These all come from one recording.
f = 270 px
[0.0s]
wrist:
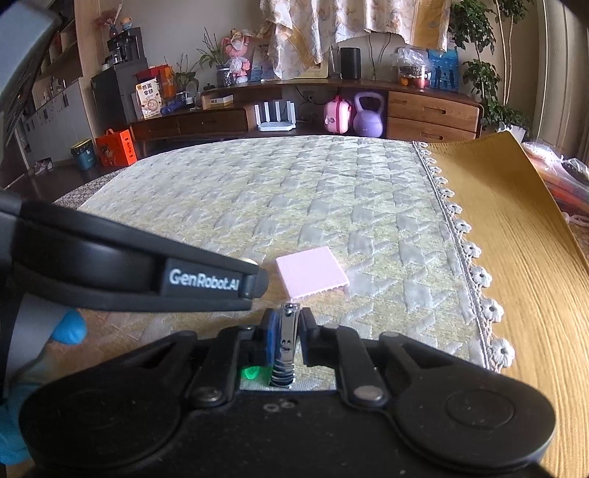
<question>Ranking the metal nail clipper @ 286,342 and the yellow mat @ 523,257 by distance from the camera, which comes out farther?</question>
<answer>yellow mat</answer>
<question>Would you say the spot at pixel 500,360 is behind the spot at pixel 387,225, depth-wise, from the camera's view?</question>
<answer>nope</answer>
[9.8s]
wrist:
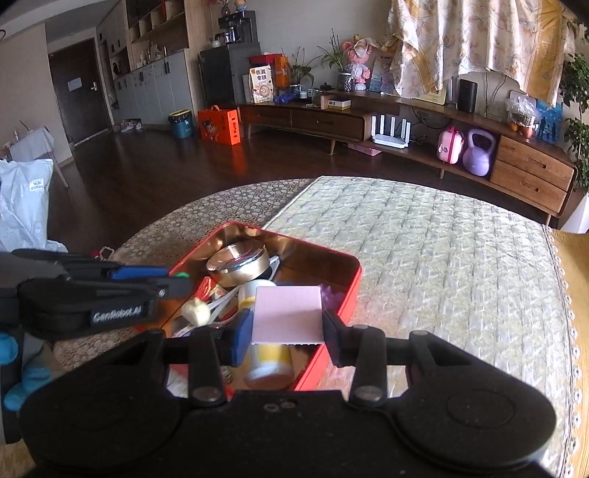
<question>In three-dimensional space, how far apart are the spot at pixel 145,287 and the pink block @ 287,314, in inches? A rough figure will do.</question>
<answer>3</answer>
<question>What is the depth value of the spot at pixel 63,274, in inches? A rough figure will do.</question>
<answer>5</answer>
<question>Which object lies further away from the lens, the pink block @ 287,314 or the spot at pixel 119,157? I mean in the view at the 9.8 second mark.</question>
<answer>spot at pixel 119,157</answer>
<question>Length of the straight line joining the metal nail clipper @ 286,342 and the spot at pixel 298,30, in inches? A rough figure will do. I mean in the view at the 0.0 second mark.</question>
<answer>70</answer>
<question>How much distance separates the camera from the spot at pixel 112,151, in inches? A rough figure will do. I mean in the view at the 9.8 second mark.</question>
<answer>111</answer>
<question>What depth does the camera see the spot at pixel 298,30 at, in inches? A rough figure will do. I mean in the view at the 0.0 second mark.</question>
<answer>50</answer>
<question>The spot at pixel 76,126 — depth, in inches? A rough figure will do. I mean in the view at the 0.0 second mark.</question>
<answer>83</answer>
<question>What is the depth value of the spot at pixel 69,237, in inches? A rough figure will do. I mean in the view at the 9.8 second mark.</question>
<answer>56</answer>
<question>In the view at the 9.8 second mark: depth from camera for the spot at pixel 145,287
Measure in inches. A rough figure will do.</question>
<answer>6</answer>
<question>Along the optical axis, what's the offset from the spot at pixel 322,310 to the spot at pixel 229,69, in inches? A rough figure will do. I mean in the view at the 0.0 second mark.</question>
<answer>53</answer>
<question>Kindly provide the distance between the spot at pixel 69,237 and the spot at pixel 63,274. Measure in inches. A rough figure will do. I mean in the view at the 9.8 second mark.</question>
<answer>74</answer>
